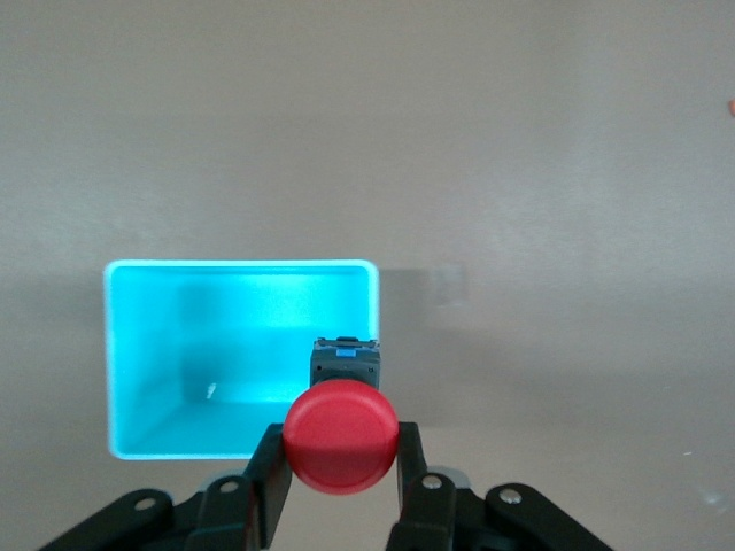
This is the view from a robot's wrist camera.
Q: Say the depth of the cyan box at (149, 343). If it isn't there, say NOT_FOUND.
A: 27.0 cm
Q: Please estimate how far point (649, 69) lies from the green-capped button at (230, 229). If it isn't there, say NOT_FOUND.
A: NOT_FOUND
